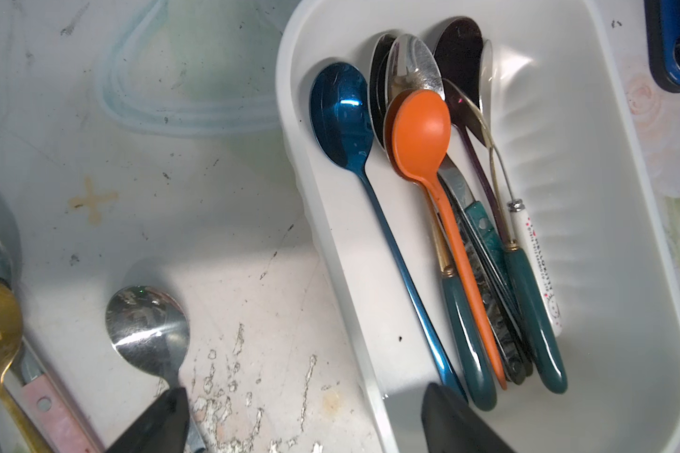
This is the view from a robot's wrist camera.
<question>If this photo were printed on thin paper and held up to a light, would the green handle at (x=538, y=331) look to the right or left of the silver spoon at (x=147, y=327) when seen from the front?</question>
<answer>right</answer>
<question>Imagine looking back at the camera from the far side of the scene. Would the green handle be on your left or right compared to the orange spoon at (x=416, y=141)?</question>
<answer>left</answer>
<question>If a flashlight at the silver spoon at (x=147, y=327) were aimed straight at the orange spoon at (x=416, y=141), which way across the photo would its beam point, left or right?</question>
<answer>right</answer>
